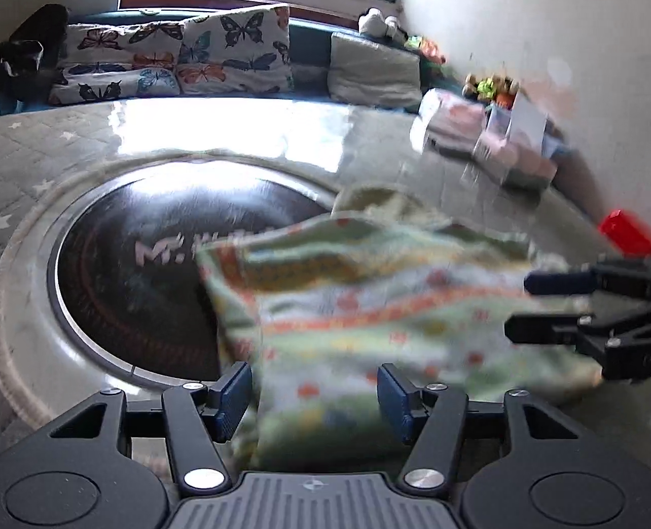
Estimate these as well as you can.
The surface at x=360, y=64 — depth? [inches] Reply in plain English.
The distance from the camera to the surface at x=360, y=64 is 75.0 in.
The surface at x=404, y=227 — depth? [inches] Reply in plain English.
The distance from the camera to the surface at x=404, y=227 is 11.4 in.
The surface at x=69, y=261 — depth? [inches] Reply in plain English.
The distance from the camera to the surface at x=69, y=261 is 8.4 in.
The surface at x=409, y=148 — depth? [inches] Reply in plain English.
The distance from the camera to the surface at x=409, y=148 is 20.7 in.
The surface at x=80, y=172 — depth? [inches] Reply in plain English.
The distance from the camera to the surface at x=80, y=172 is 11.4 in.
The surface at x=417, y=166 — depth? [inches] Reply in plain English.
The distance from the camera to the surface at x=417, y=166 is 18.7 in.
